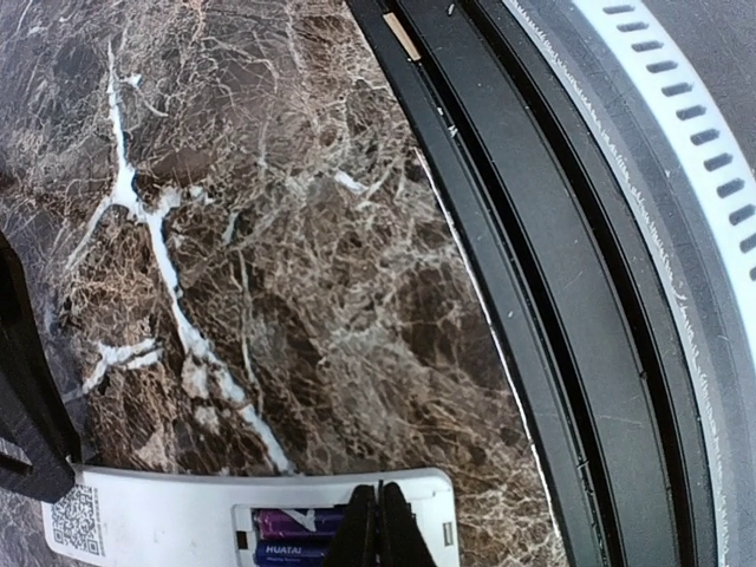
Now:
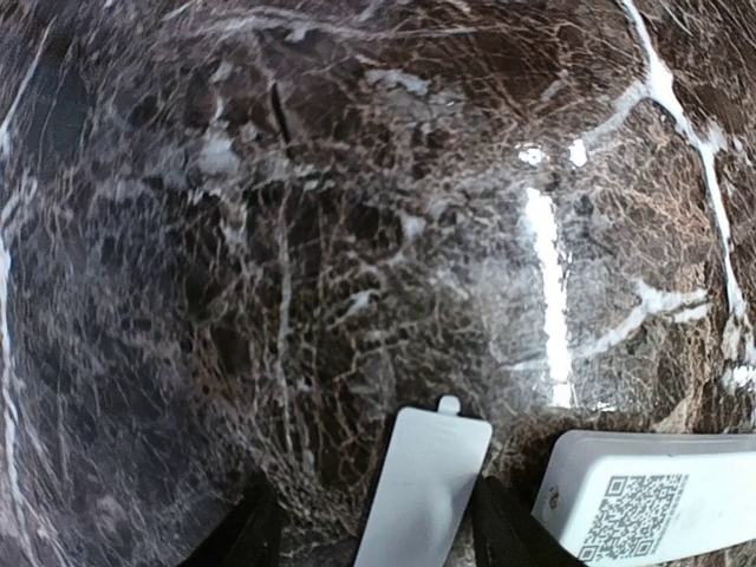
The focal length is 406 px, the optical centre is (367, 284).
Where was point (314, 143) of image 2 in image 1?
out of view
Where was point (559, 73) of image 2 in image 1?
[62, 222]
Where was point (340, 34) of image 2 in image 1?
out of view
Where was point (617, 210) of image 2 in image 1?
[83, 300]
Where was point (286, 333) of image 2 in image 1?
out of view
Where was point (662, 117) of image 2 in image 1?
[117, 215]
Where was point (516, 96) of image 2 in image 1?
[44, 249]
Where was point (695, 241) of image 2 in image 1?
[138, 301]
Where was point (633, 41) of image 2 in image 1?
[110, 164]
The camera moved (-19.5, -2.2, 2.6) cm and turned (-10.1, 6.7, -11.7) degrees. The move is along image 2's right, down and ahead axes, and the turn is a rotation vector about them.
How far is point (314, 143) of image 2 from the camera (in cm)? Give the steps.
Same point in image 1: out of view, so can't triangulate
Depth ~ 9.3 cm
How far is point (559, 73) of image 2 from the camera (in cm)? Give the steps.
Same point in image 1: (62, 222)
Lens distortion: too large to triangulate
Depth ~ 9.3 cm
